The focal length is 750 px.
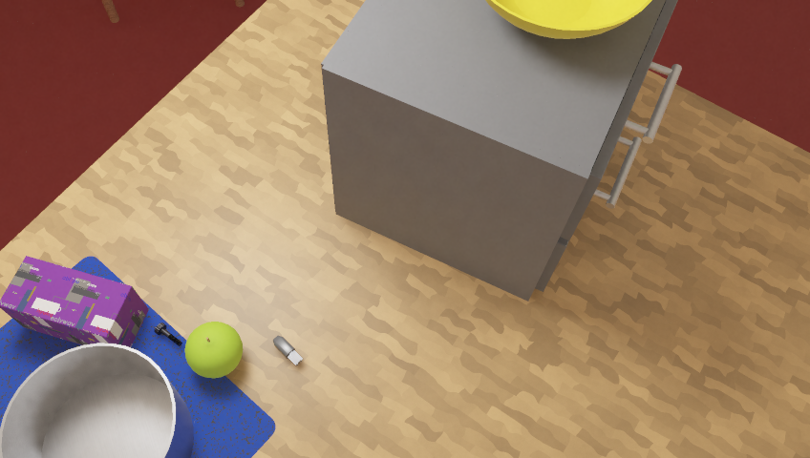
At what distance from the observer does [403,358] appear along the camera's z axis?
2.882 ft

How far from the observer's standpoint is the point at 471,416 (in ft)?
2.787

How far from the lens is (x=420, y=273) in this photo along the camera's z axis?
0.930m

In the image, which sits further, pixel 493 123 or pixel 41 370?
pixel 41 370

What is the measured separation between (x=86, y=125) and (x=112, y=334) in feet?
4.790

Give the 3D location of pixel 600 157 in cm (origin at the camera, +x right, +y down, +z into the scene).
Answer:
(18.0, -6.6, 68.7)

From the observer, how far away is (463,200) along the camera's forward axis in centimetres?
79.0

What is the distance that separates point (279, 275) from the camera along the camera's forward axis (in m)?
0.922

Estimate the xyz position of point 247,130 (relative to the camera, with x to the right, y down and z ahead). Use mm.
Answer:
(-215, -135, 1020)

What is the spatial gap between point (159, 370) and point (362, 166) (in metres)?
0.303

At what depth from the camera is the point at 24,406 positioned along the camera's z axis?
76.6 cm

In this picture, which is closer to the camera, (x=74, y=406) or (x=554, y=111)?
(x=554, y=111)

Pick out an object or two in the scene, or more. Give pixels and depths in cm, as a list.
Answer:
- plug (287, 350): 86.3 cm

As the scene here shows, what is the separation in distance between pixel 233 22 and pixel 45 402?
1706 millimetres

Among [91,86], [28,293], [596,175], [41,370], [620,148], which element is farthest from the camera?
[91,86]

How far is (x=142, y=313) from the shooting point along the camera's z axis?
879 millimetres

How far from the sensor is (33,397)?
0.777 m

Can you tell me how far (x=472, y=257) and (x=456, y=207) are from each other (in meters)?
0.101
